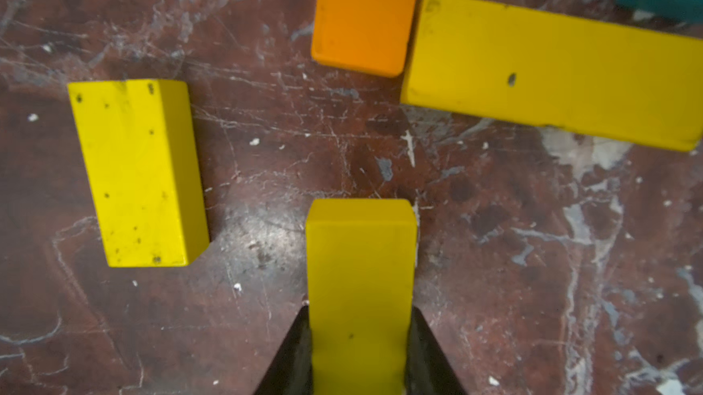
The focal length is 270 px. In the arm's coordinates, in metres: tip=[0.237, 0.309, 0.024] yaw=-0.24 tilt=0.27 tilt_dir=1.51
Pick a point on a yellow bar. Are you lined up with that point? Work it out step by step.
Yellow bar: at (362, 234)
Going straight down, the gripper lands at: (358, 317)
Offset right in the image ≈ 0.002 m
Offset up in the image ≈ 0.035 m
Image right, in the arm's axes = (cos(yaw), sin(yaw)) = (cos(-0.24), sin(-0.24)) = (0.971, -0.238)
Image up, in the arm's axes = (-sin(yaw), cos(yaw)) = (0.238, 0.971)
Move = offset right × image right + offset up × image up = 0.002 × (0.971, -0.238) + 0.035 × (0.238, 0.971) = (0.010, 0.034) m
Target = tip + move = (0.237, 0.309) + (0.010, 0.034) = (0.247, 0.343) m
Length of the move = √(0.010² + 0.034²) = 0.035 m
Lined up (within 0.02 m)? 0.035 ≥ 0.02, so no
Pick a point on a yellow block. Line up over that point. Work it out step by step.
Yellow block: at (503, 62)
Going straight down, the gripper lands at: (358, 317)
Offset right in the image ≈ 0.042 m
Offset up in the image ≈ 0.079 m
Image right, in the arm's axes = (cos(yaw), sin(yaw)) = (cos(-0.24), sin(-0.24)) = (0.971, -0.238)
Image up, in the arm's axes = (-sin(yaw), cos(yaw)) = (0.238, 0.971)
Move = offset right × image right + offset up × image up = 0.042 × (0.971, -0.238) + 0.079 × (0.238, 0.971) = (0.060, 0.067) m
Target = tip + move = (0.237, 0.309) + (0.060, 0.067) = (0.297, 0.376) m
Length of the move = √(0.060² + 0.067²) = 0.090 m
Lined up already (within 0.02 m)? 0.090 ≥ 0.02, so no
